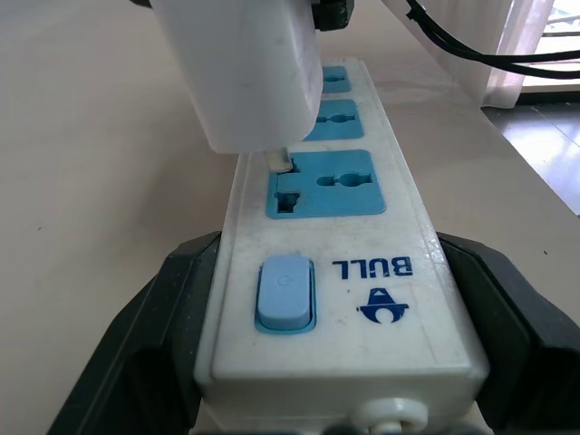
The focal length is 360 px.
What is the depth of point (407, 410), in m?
0.063
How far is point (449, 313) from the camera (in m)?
0.070
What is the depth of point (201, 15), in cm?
5.8
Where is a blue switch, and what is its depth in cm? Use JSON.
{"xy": [285, 310], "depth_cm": 7.0}
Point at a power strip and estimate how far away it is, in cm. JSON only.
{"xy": [405, 362], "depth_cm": 5.9}
